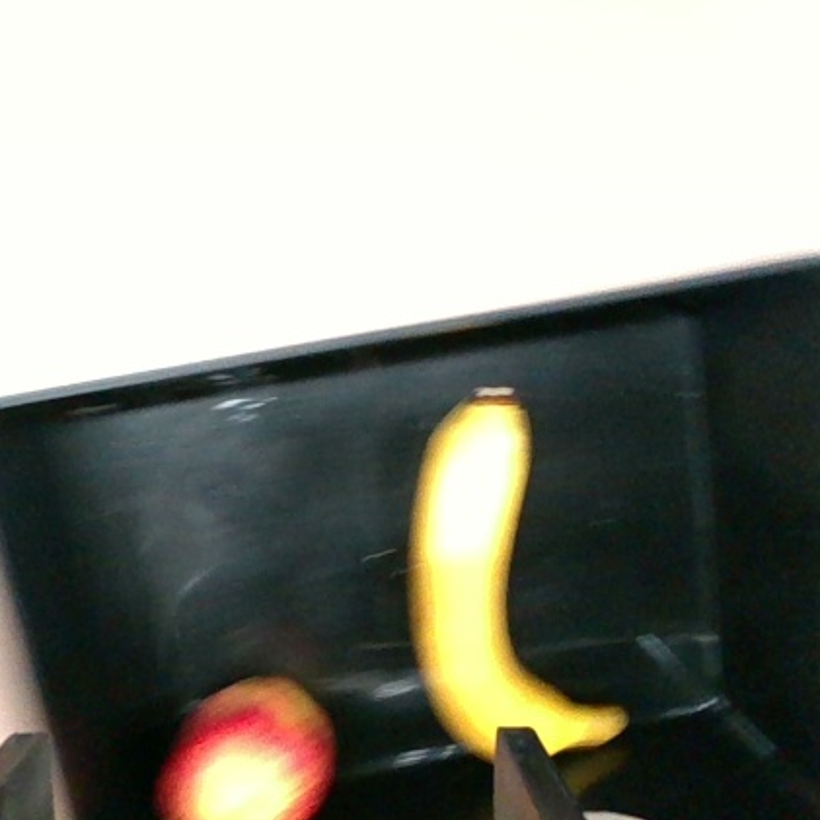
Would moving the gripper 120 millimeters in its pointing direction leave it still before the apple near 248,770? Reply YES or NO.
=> YES
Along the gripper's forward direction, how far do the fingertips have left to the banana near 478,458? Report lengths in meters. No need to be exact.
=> 0.19
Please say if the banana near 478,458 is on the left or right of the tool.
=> right
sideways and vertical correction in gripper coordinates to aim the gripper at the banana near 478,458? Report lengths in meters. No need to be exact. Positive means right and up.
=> 0.08, 0.05
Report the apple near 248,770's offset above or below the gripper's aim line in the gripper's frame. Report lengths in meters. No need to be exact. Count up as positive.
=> -0.09
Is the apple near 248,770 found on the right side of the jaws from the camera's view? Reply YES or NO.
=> NO
